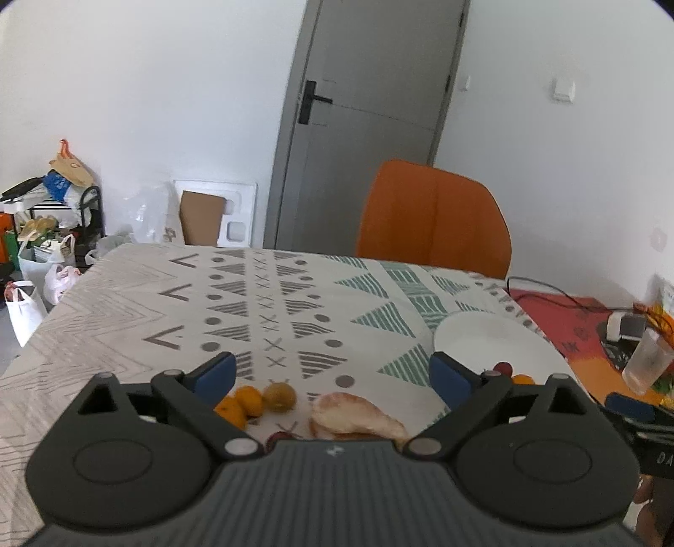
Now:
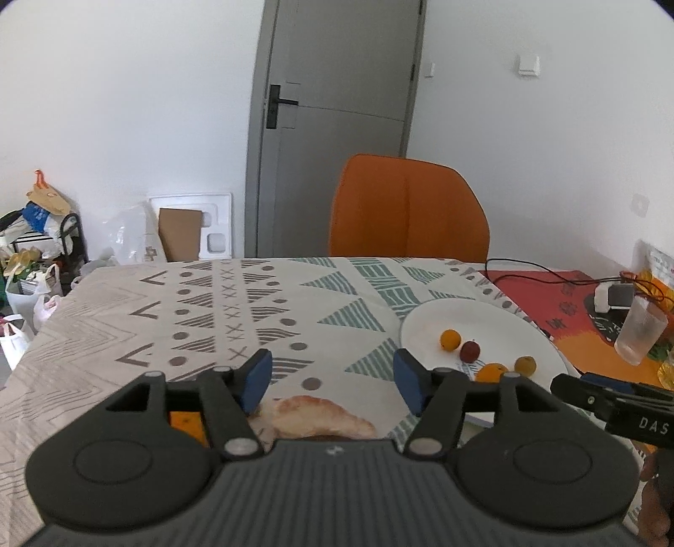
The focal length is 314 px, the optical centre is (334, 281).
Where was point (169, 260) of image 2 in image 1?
[187, 243]
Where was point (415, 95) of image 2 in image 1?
[448, 106]
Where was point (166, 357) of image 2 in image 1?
[197, 342]
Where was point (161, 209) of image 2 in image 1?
[184, 192]
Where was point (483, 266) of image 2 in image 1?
[505, 283]
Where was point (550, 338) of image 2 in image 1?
[565, 359]
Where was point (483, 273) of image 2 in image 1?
[506, 290]
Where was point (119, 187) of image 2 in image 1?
[144, 165]
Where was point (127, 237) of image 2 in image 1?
[147, 215]
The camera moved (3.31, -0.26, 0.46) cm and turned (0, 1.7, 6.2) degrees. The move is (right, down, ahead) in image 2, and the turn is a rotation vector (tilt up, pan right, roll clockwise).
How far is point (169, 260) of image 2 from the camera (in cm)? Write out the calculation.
In image 1: (187, 243)
Lens distortion: too large to triangulate
Depth ≈ 152.0 cm
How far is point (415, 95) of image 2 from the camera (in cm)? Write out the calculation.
In image 1: (448, 106)
Lens distortion: too large to triangulate
Depth ≈ 149.7 cm
